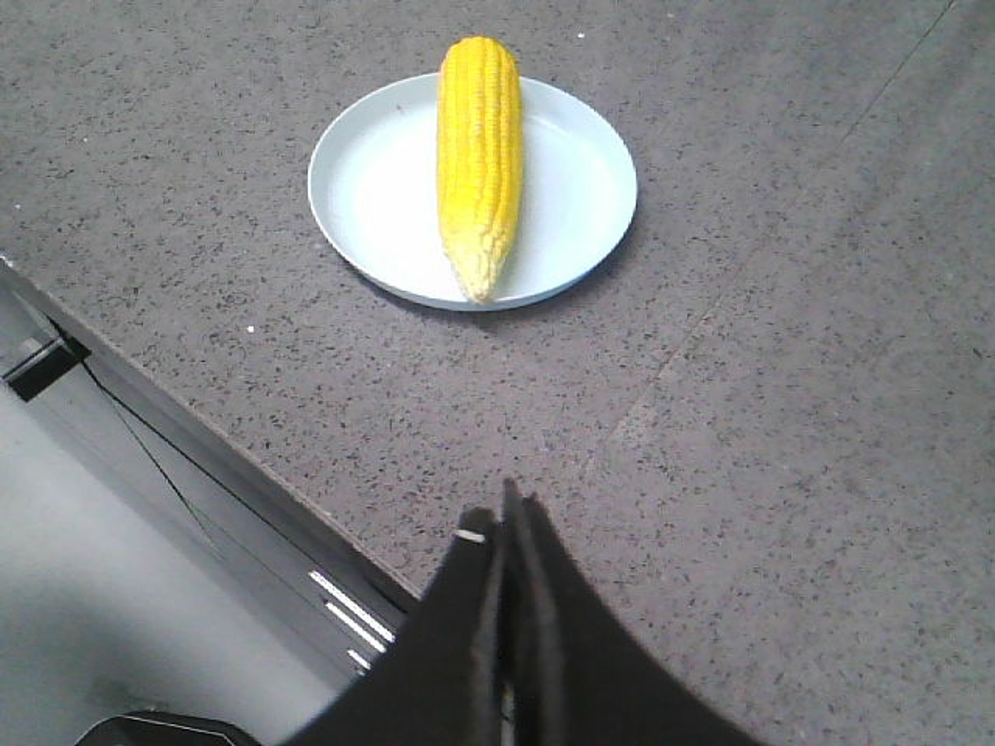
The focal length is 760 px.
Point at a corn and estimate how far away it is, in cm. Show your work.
Location: (479, 156)
Endpoints: (437, 169), (523, 169)
Apparent size = 523 - 437 = 86 px
True size ≈ 4.5 cm
Depth = focal length * true size / apparent size = 760 * 4.5 / 86 = 39.8 cm
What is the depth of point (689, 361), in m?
0.39
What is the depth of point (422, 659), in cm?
7.5
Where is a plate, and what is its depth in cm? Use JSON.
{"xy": [568, 177], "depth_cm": 45.5}
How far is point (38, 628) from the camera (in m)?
1.04
